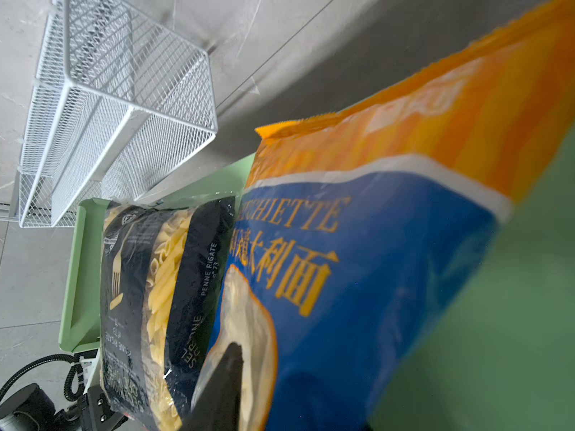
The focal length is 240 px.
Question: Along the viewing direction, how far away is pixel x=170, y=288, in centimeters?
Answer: about 19.5cm

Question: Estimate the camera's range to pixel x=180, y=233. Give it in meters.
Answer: about 0.207m

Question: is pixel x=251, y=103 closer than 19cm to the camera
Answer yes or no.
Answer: no

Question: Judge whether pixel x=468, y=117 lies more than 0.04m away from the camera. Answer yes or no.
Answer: yes

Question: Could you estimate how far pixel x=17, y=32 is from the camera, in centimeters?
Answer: about 24.9cm

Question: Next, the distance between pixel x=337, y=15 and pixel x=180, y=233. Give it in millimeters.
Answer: about 286mm

